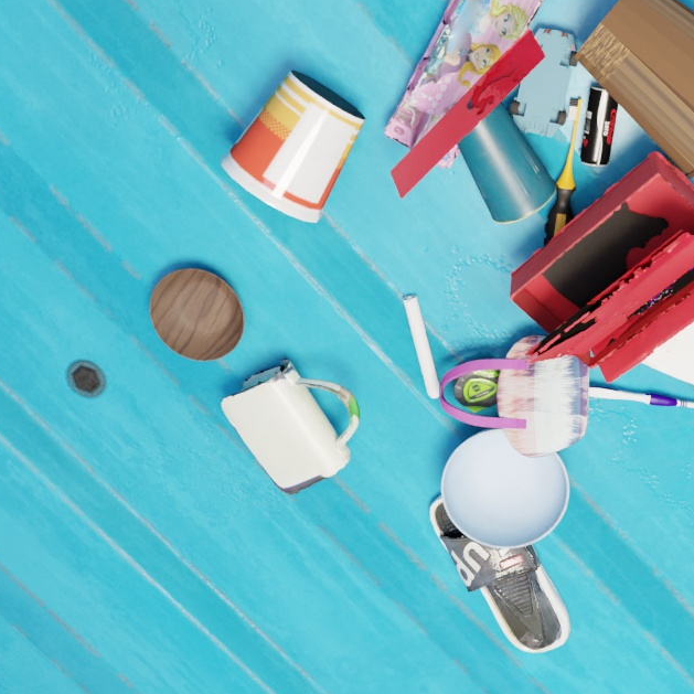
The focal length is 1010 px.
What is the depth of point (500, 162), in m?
1.027
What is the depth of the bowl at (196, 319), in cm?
123.3
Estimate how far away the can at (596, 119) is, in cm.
107.3
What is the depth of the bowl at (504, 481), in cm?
122.5
